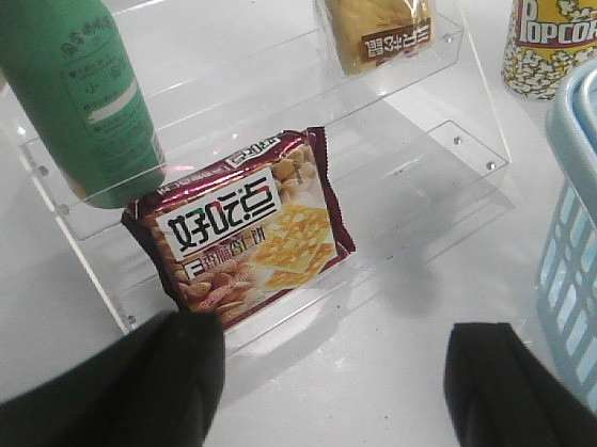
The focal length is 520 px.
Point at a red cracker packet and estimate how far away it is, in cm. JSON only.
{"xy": [244, 236], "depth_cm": 36.0}
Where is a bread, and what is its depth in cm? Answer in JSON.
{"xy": [379, 30], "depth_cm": 40.3}
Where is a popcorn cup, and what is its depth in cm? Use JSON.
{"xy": [558, 44], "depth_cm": 52.3}
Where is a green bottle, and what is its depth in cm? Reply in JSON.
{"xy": [80, 96], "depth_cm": 28.8}
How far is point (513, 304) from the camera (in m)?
0.422
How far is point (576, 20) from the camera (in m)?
0.499
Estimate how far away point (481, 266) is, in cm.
44.7
